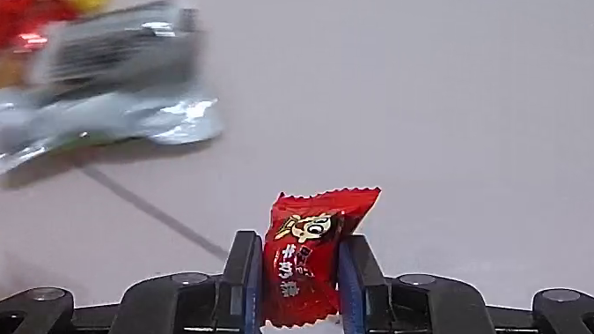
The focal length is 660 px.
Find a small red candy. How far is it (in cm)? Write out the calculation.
Pixel: (305, 249)
Endpoints: (282, 327), (329, 191)
Apparent span = √((329 - 282)² + (327 - 191)²) = 144 px
True span ≈ 3.3 cm
Distance = focal length · true span / apparent span = 660 · 3.3 / 144 = 15.1 cm
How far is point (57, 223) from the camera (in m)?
0.286
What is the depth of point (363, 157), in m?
0.281
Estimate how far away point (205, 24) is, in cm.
36.0
